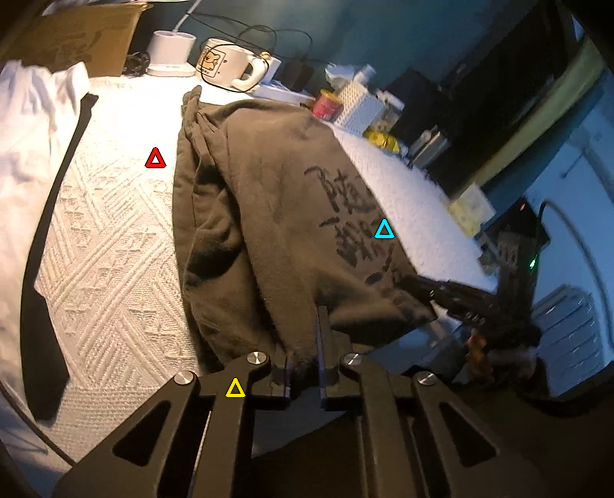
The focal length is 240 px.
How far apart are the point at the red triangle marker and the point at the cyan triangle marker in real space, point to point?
Just about 26.7 cm.
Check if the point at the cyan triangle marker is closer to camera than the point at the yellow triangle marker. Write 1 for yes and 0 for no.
0
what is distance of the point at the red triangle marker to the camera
Close to 17.9 cm.
